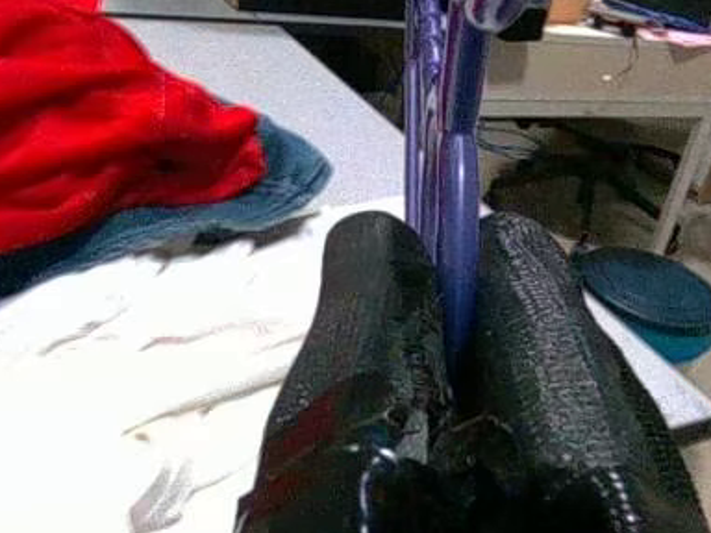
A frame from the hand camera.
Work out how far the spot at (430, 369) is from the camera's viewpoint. 7.0 cm
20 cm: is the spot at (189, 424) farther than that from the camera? Yes
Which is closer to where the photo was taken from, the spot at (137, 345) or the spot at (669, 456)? The spot at (669, 456)
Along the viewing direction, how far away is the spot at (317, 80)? 74.7 cm
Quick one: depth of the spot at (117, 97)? 32.8 cm
